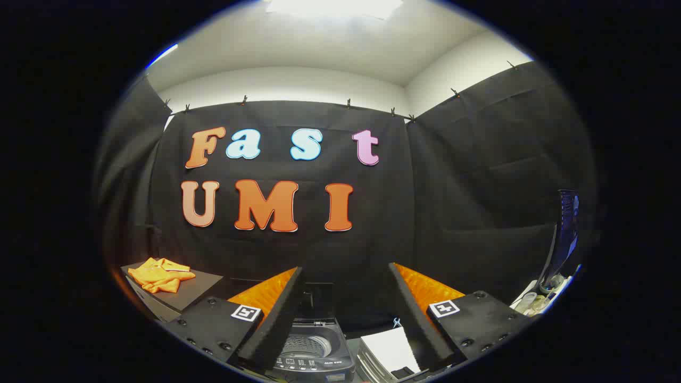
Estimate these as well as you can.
The spot at pixel (267, 204) appears at a camera distance of 89 centimetres.
The spot at pixel (285, 258) appears at a camera distance of 89 centimetres.
The spot at pixel (289, 77) appears at a camera distance of 121 centimetres.
The spot at pixel (483, 167) appears at a camera distance of 69 centimetres.
The spot at pixel (302, 157) appears at a camera distance of 100 centimetres.
